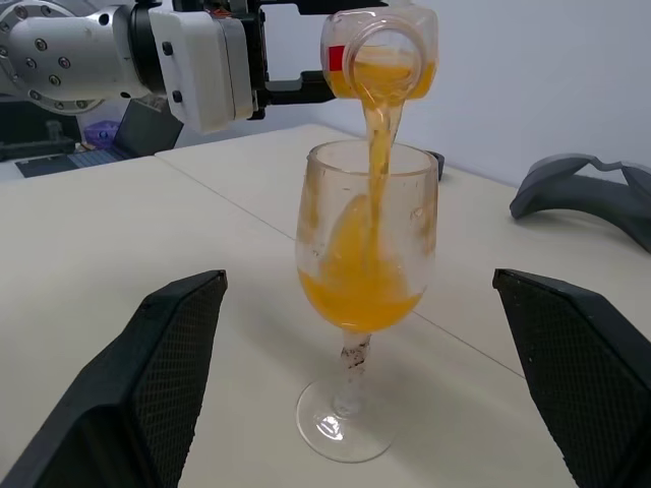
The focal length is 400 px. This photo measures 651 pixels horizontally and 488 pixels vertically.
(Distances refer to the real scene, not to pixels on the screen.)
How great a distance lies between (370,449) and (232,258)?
9.57 inches

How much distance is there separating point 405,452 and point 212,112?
226 mm

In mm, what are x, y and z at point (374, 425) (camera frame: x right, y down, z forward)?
(37, 119, 260)

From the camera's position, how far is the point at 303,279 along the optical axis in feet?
0.660

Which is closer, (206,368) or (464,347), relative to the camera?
(206,368)

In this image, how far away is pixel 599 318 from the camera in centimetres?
6.9

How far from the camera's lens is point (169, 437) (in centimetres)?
6.7

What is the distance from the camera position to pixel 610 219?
0.522m

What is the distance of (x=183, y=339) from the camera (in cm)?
7.4

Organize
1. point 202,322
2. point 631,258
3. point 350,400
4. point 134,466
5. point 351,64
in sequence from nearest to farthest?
point 134,466, point 202,322, point 351,64, point 350,400, point 631,258

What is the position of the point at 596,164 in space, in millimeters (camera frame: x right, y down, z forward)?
(352, -100, 503)

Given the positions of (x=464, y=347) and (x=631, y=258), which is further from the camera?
(x=631, y=258)

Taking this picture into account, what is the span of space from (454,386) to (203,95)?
0.255 m

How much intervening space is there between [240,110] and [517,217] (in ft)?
1.513

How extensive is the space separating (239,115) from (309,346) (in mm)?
186

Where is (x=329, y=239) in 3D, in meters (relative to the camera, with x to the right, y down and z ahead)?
(0.005, -0.002, 0.183)

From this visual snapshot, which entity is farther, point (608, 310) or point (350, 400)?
point (350, 400)

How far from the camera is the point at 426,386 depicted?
29.1 centimetres

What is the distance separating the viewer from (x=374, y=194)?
170 millimetres

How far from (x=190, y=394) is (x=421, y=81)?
140 mm

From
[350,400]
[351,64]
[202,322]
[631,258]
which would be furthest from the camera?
[631,258]

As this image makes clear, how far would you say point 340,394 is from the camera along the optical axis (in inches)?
11.01

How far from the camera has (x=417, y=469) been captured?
0.236m
